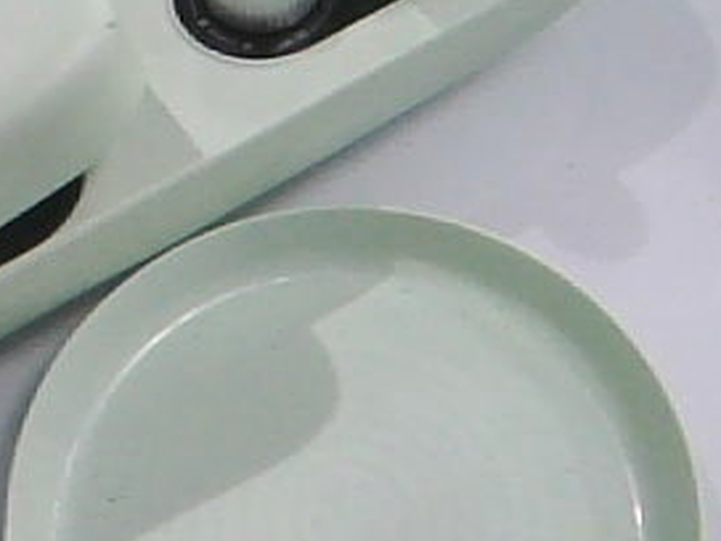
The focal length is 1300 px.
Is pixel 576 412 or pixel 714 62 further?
pixel 714 62

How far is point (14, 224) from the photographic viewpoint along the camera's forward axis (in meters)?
0.337

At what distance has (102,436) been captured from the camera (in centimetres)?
36.3

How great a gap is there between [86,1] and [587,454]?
0.598 feet

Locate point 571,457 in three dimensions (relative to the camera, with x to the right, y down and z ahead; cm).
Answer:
(5.9, 5.2, 36.7)

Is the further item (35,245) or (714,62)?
(714,62)

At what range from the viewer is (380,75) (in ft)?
1.233

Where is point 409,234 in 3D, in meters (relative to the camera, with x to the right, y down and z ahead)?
(0.015, -0.011, 0.391)

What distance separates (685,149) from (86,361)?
20.6 cm

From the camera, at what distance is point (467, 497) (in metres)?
0.360

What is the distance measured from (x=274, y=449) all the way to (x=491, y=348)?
0.071 meters

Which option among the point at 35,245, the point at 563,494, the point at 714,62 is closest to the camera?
the point at 35,245

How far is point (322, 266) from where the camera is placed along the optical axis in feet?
1.292

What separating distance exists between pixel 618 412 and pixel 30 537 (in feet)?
0.546

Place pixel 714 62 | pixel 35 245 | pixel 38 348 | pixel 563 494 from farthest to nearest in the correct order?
pixel 714 62 → pixel 38 348 → pixel 563 494 → pixel 35 245

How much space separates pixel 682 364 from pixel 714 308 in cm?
2.3

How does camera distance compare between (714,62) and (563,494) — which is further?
(714,62)

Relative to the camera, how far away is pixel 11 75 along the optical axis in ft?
0.972

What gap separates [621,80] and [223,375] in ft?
0.569

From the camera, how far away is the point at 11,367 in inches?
15.05

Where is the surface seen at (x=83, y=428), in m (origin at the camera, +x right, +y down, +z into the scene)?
(-0.078, 0.045, 0.361)

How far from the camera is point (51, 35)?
0.299 meters

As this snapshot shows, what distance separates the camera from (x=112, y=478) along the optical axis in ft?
1.172
